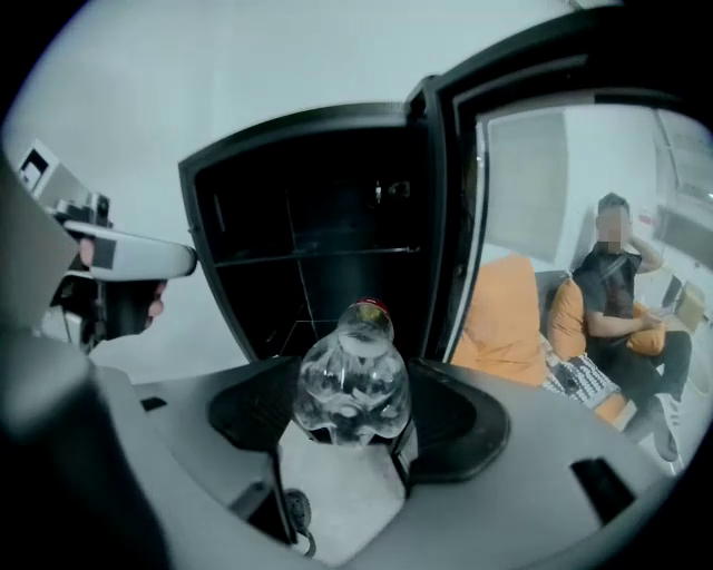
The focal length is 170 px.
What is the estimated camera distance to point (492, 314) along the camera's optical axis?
42.0 centimetres

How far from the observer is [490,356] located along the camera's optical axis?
16.94 inches

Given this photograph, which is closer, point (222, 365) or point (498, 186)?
point (498, 186)

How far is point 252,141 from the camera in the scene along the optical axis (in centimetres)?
15.2

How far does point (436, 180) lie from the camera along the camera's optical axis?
13.7cm

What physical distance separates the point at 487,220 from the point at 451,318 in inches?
4.47

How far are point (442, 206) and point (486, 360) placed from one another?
0.56m

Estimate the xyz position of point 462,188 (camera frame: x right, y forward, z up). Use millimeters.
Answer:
(96, 125, 82)

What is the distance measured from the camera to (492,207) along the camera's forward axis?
12.1 centimetres

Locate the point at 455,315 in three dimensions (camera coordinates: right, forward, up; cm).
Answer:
(11.4, 17.5, -4.2)

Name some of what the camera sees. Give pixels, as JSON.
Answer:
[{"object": "clear plastic bottle", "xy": [350, 383]}]

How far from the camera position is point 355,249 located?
0.21 metres

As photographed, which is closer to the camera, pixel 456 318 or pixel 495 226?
pixel 495 226

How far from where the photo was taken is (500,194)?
4.31 inches

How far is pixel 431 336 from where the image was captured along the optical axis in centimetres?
20.4

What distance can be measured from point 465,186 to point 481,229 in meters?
0.04

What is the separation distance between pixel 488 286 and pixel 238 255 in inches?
23.96

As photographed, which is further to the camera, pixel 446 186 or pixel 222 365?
pixel 222 365
